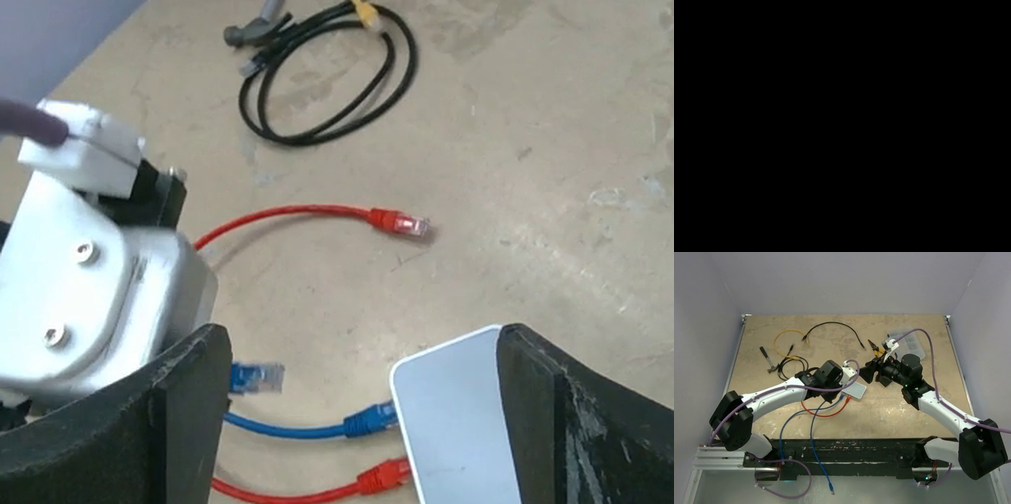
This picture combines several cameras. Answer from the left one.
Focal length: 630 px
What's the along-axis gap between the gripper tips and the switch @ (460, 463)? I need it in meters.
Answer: Roughly 0.055 meters.
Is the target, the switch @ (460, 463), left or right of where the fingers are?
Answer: Hmm, right.
